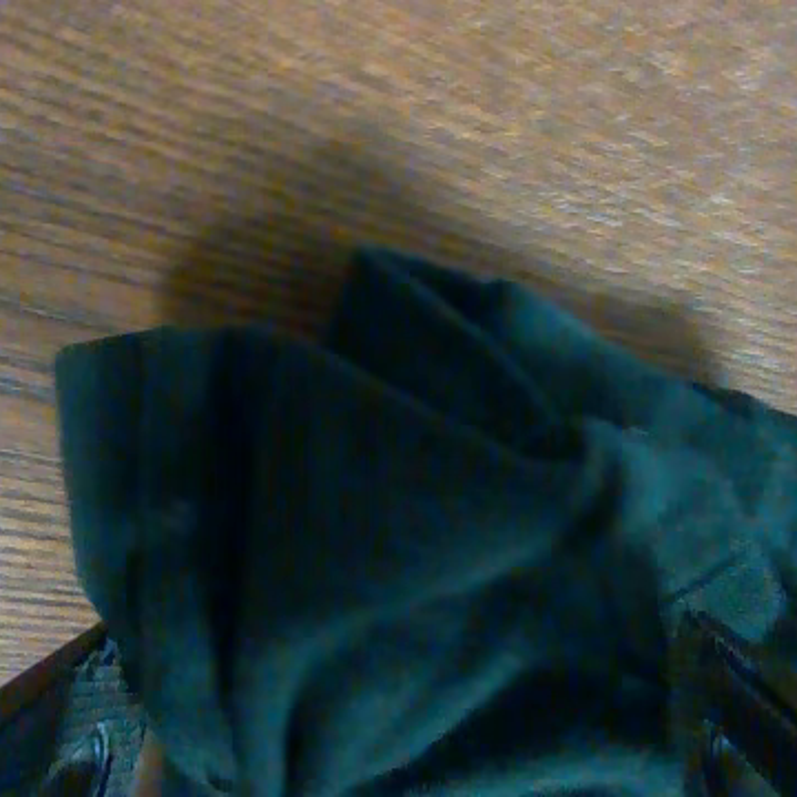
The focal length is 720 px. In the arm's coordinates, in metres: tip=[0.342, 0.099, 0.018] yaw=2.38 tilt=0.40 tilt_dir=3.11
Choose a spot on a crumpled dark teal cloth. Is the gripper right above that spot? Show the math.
Crumpled dark teal cloth: pixel (432, 510)
Where the gripper would land: (402, 654)
Offset right in the image ≈ 0.002 m
Offset up in the image ≈ 0.021 m
Image right, in the arm's axes = (cos(yaw), sin(yaw)) = (cos(2.38), sin(2.38)) = (-0.724, 0.690)
Image up, in the arm's axes = (-sin(yaw), cos(yaw)) = (-0.690, -0.724)
Move = offset right · image right + offset up · image up = 0.002 · (-0.724, 0.690) + 0.021 · (-0.690, -0.724) = (-0.016, -0.014) m
Goal = tip + move = (0.342, 0.099) + (-0.016, -0.014) = (0.326, 0.085) m
Length of the move = √((-0.016)² + (-0.014)²) = 0.021 m
Lined up (within 0.02 m)? 0.021 ≥ 0.02, so no
